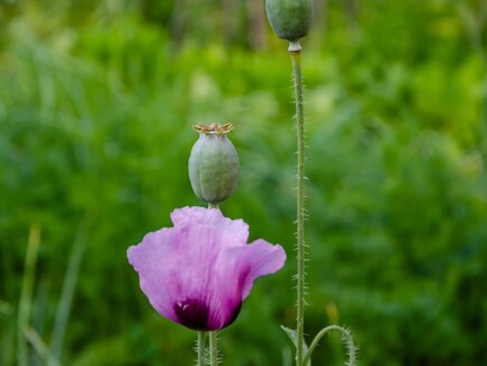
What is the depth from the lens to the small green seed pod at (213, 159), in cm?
99.8
